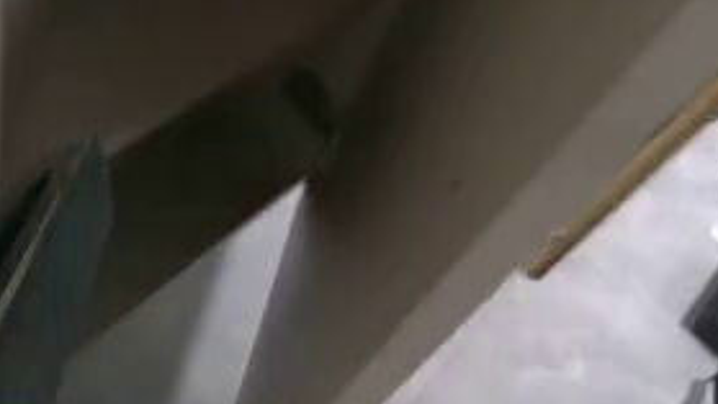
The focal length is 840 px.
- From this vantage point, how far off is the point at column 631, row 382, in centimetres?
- 104.8 centimetres
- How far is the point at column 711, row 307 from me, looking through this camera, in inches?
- 42.4 inches
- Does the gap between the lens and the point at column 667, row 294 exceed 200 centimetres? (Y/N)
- N
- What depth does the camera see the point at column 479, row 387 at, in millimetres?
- 965 millimetres
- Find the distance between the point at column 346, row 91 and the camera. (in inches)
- 29.3 inches
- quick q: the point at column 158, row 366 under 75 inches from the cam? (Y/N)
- Y
